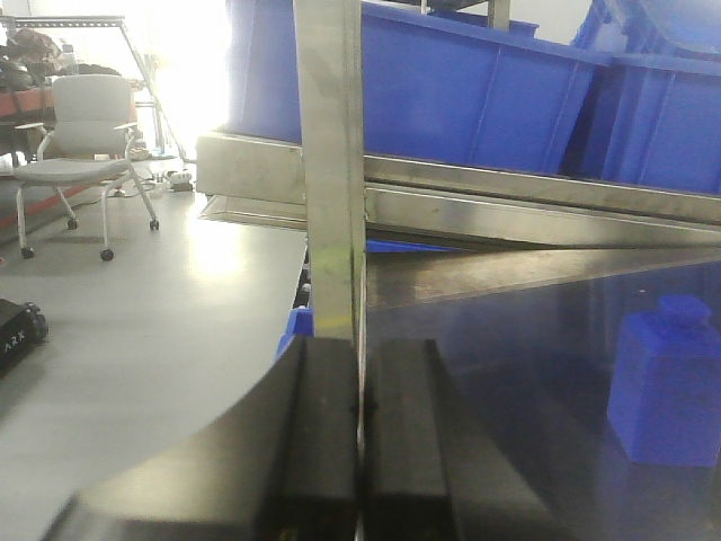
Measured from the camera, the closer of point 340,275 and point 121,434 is point 340,275.
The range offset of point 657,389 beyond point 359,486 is 207 millimeters.
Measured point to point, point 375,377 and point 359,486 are 22 millimeters apart.
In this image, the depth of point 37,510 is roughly 1239 millimeters.
